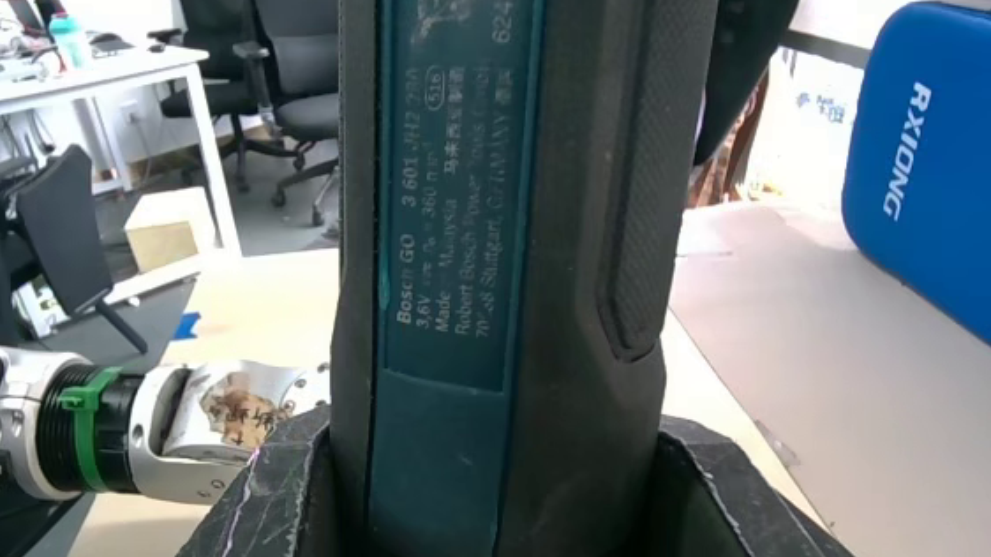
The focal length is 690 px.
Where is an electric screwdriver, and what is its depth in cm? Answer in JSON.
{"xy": [526, 66], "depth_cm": 5.7}
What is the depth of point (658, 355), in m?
0.069
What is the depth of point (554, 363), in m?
0.063
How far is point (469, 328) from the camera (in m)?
0.063
